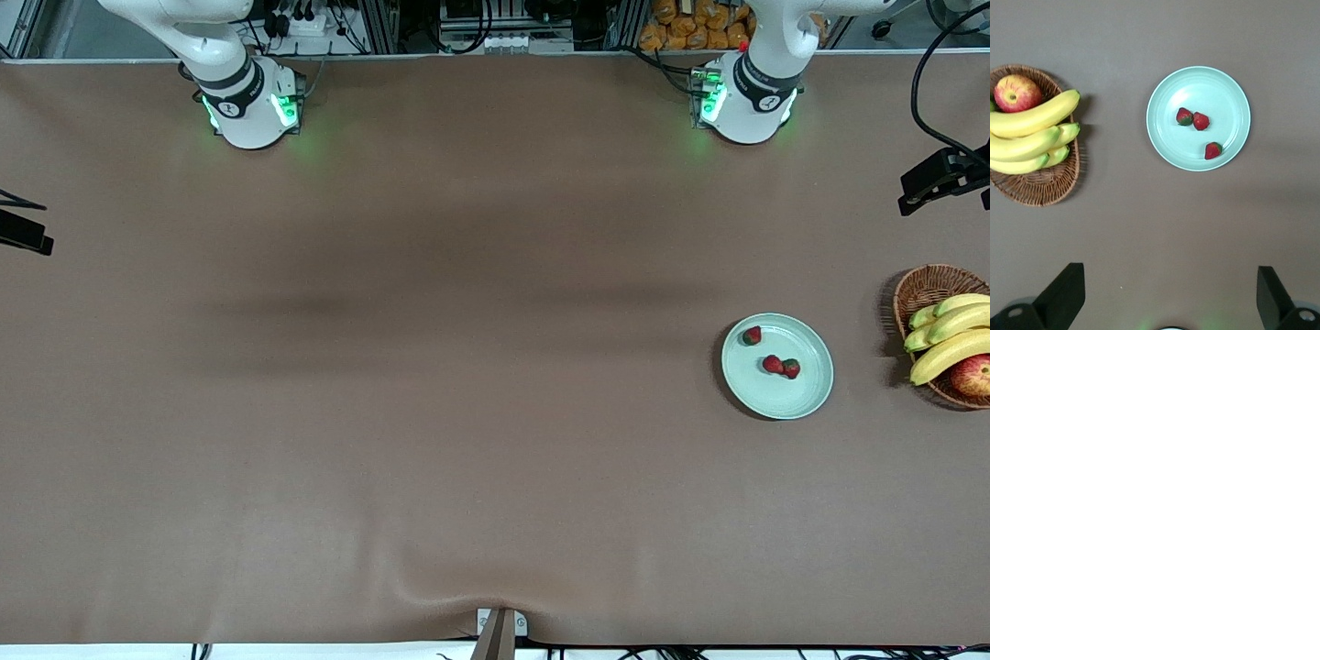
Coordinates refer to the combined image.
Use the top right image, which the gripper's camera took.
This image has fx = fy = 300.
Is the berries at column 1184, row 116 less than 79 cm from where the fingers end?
yes
